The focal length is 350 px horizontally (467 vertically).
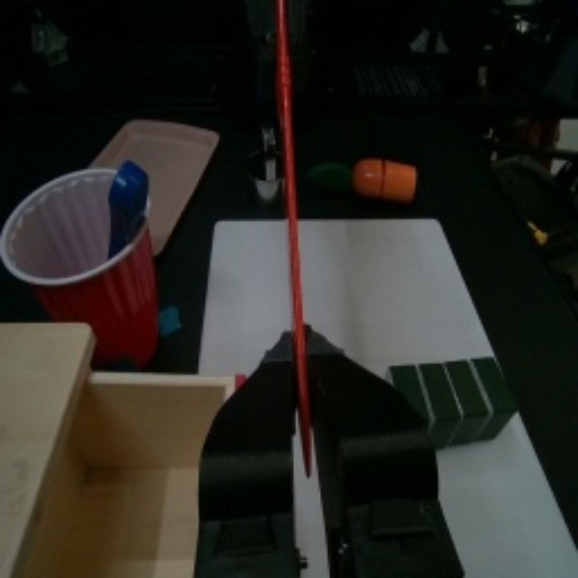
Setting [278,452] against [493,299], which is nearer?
[278,452]

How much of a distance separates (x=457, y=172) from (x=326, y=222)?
0.20 m

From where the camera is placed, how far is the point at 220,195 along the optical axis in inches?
16.89

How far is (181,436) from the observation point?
0.22 m

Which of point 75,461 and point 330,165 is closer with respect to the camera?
point 75,461

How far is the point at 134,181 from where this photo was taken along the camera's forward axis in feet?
0.75

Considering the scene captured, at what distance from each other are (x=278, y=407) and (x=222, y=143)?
0.47 m

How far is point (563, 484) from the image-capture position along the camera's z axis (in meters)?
0.23

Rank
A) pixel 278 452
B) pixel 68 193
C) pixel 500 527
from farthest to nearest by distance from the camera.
pixel 68 193 > pixel 500 527 > pixel 278 452

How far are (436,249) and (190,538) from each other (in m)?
0.31

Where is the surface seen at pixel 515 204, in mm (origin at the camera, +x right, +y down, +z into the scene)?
(291, -83, 445)

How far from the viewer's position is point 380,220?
0.40 metres

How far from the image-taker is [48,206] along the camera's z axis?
0.27 meters

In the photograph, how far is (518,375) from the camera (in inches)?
11.12

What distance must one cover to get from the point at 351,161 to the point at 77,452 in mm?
399

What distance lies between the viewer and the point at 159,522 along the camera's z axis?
0.22 meters

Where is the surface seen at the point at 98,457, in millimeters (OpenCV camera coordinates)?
(-130, 85, 233)

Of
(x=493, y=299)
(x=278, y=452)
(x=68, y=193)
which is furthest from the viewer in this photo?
(x=493, y=299)

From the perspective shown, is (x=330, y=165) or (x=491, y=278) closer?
(x=491, y=278)

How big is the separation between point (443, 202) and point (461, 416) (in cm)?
25.6

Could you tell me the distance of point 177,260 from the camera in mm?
361

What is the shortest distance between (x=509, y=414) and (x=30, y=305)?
407 mm

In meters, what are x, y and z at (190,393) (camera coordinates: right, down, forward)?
(-0.058, 0.045, 0.202)
